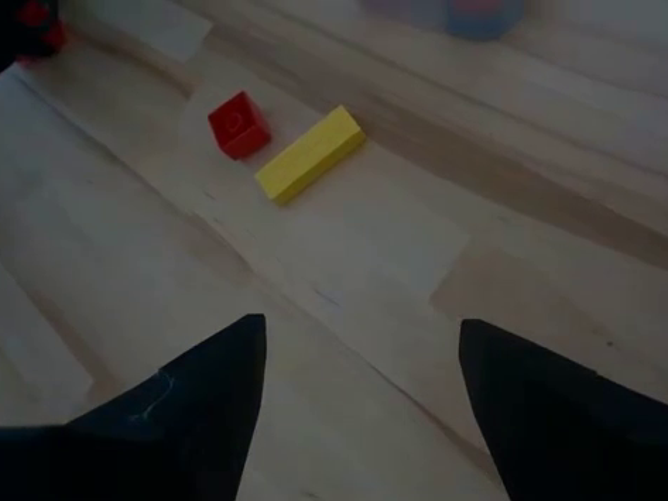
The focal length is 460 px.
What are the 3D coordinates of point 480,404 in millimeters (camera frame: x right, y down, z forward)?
(30, 32, 95)

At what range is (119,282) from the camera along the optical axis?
34.3 cm

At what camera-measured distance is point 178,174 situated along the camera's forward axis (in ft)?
1.135

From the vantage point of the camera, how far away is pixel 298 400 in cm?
27.1

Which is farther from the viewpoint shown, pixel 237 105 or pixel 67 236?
pixel 67 236

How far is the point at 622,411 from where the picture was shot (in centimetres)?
6.3

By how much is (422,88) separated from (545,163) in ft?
0.291

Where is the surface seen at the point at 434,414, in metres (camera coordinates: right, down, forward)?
(0.053, 0.087, 0.243)

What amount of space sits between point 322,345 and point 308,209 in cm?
8.7

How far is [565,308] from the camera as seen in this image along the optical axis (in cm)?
23.3

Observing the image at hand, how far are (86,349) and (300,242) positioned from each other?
0.614ft

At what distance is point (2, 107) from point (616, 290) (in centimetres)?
54.7

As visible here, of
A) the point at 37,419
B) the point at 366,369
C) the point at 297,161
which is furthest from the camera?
the point at 37,419

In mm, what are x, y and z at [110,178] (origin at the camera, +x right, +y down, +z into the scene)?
(-182, -59, 371)

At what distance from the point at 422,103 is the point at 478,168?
0.185 ft

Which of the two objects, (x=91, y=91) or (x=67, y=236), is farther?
(x=91, y=91)

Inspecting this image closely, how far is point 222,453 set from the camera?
0.075 m

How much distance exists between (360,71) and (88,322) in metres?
0.272

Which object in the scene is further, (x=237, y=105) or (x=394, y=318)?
(x=237, y=105)

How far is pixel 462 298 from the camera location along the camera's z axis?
0.827 feet

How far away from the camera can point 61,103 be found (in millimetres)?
417

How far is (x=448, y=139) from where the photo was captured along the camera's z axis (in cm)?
27.6

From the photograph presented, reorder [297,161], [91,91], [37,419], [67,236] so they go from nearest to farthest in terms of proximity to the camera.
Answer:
1. [297,161]
2. [37,419]
3. [67,236]
4. [91,91]
